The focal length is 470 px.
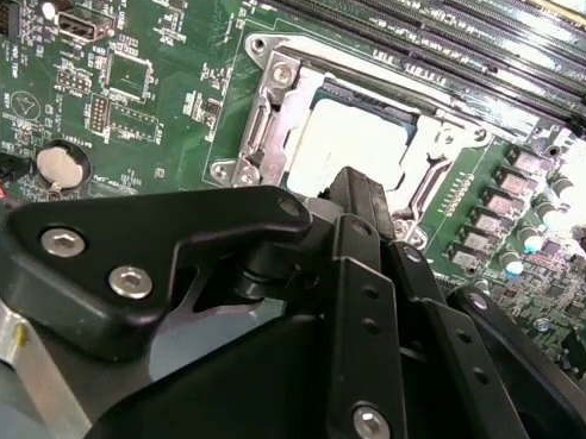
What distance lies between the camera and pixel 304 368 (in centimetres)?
7.9

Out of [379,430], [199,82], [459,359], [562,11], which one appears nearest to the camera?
[379,430]

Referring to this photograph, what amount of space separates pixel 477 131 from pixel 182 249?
0.471ft

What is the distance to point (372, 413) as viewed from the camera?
0.214 feet

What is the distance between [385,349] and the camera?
0.079m

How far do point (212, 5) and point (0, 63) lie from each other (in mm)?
93

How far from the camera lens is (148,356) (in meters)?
0.080

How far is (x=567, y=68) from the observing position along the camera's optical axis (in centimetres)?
17.0

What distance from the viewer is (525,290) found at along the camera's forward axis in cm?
22.8

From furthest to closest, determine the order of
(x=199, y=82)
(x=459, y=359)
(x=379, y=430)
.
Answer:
(x=199, y=82), (x=459, y=359), (x=379, y=430)

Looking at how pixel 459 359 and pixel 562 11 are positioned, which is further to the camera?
pixel 562 11

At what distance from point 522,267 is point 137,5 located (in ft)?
0.641

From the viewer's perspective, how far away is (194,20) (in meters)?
0.180

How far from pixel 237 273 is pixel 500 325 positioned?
6.6cm

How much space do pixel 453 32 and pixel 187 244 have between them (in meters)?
0.132

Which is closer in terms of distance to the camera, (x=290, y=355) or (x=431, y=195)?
(x=290, y=355)

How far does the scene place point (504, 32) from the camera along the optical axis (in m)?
0.167

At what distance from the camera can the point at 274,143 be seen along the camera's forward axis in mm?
194

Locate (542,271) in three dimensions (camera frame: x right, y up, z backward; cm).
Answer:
(12.1, -2.5, -22.1)

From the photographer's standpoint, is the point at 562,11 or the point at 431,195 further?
the point at 431,195

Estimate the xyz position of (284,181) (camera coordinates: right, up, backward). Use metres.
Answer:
(-0.004, 0.016, -0.203)

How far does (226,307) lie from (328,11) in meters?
0.115

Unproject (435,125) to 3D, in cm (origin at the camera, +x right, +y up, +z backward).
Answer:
(5.6, 3.7, -18.5)
